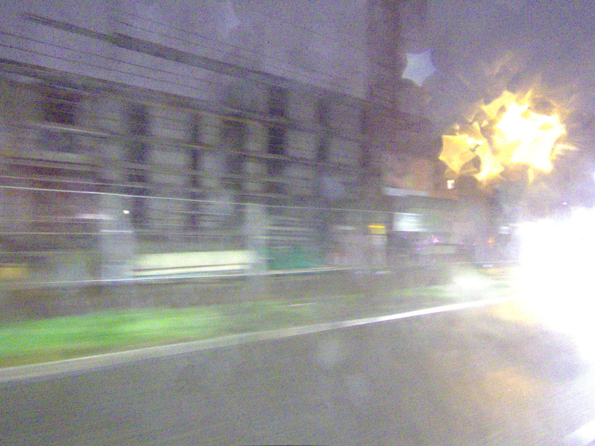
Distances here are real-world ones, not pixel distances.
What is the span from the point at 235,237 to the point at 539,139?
5000 centimetres

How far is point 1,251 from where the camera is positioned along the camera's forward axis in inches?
554

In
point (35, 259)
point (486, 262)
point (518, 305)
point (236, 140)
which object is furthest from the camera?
point (236, 140)

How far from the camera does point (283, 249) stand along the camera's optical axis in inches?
521

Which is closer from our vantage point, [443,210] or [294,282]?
[294,282]

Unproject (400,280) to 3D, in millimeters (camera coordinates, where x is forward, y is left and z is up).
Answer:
(10111, -2809, -1504)

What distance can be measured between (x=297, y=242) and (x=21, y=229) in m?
12.0

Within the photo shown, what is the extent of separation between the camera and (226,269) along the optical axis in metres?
9.31

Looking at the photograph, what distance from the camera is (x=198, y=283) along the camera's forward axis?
8400 millimetres

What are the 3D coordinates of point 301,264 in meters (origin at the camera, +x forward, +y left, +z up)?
(12.32, -0.13, -1.33)

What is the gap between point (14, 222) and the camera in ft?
49.6

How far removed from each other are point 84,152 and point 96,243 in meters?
3.84

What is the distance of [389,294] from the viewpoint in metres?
8.32

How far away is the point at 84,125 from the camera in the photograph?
14716mm

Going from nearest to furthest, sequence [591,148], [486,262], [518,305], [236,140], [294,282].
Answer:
1. [518,305]
2. [294,282]
3. [486,262]
4. [236,140]
5. [591,148]

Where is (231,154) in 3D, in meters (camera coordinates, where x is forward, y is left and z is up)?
(22.80, 4.16, 4.13)

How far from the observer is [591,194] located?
51680mm

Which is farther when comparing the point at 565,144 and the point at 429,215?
the point at 565,144

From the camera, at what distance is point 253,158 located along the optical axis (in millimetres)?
20119

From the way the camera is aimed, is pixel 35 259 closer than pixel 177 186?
Yes

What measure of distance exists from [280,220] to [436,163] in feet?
187

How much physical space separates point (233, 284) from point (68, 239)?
12861 millimetres

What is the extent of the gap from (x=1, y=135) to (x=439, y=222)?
61.5 ft
